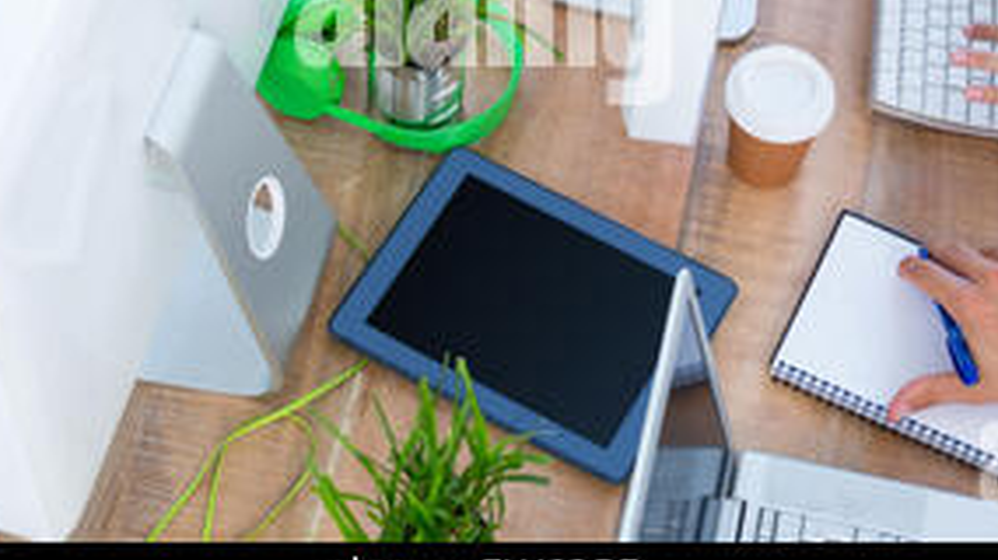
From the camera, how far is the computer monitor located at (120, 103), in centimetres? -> 112 cm
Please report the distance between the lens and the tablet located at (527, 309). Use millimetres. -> 1380 mm
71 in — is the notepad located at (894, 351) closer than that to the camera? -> yes
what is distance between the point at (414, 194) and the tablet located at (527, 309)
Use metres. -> 0.12 m
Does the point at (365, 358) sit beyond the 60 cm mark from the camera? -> yes
